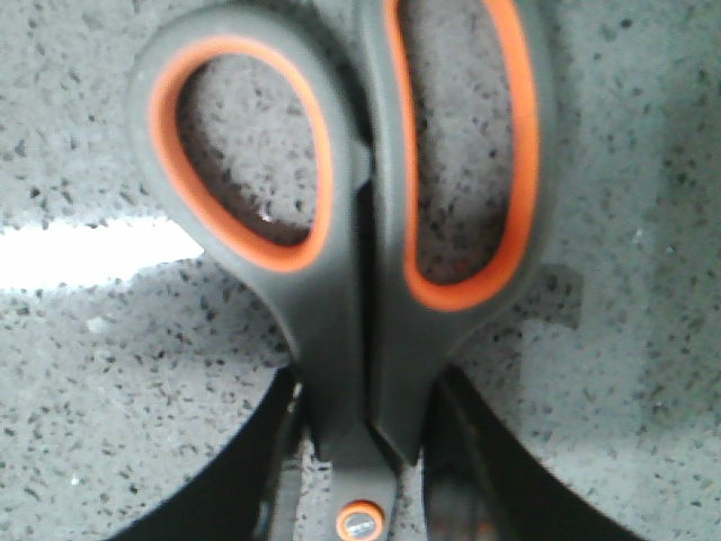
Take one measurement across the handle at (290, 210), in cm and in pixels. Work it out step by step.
Physical size ≈ 3.2 cm
Edge pixels: (216, 258), (364, 163)
Apparent size = √((364 − 216)² + (258 − 163)²) = 176 px
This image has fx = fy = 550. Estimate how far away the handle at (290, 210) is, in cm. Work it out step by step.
Distance = focal length × physical size / apparent size = 550 × 3.2 / 176 = 10.0 cm
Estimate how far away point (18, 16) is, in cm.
10.4
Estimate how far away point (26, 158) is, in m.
0.11
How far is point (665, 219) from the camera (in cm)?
11.6
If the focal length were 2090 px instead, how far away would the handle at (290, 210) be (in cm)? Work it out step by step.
Distance = focal length × physical size / apparent size = 2090 × 3.2 / 176 = 38.0 cm
